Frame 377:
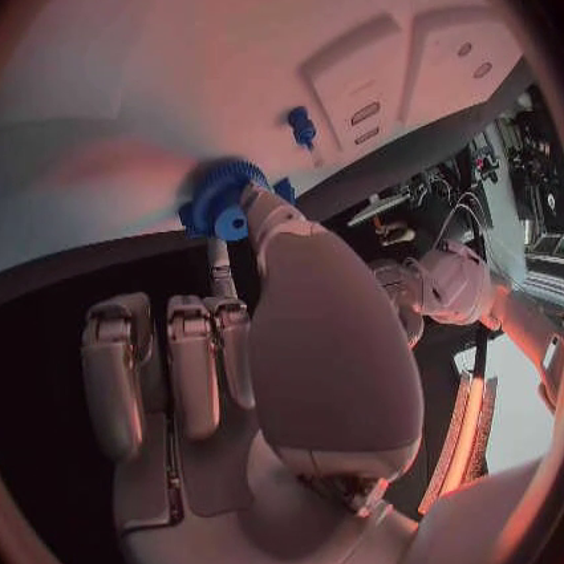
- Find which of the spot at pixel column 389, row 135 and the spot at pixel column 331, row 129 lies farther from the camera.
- The spot at pixel column 389, row 135
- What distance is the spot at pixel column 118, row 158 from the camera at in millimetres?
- Roughly 54 millimeters
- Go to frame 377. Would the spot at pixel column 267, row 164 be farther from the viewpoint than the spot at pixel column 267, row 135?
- Yes
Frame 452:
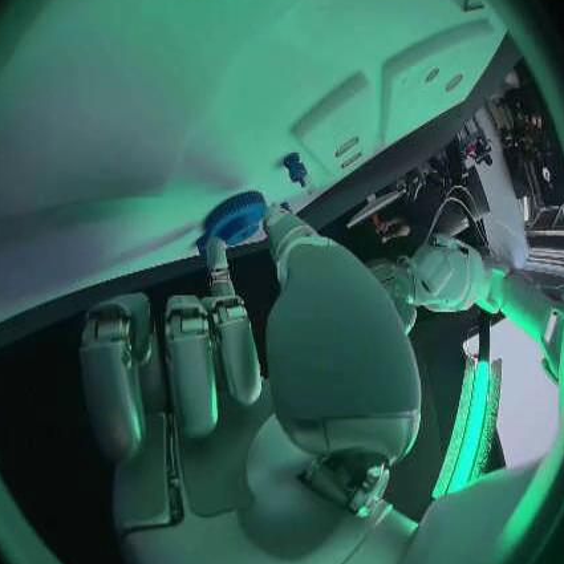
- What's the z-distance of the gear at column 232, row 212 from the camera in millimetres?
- Roughly 133 millimeters
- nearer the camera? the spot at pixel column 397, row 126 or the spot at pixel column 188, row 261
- The spot at pixel column 397, row 126
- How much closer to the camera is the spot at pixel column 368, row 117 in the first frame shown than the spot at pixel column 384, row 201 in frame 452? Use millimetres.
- 1179 millimeters
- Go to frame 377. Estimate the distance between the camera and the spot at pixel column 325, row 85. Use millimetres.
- Roughly 68 millimeters
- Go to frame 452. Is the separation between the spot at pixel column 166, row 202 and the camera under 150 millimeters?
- Yes
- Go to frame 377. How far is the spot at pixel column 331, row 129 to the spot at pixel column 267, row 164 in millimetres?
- Roughly 56 millimeters
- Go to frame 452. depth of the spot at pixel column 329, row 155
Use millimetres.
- Roughly 135 millimeters
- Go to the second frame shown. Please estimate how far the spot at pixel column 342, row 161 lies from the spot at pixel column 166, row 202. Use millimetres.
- Roughly 159 millimeters
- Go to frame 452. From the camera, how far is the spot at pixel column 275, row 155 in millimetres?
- Roughly 112 millimeters
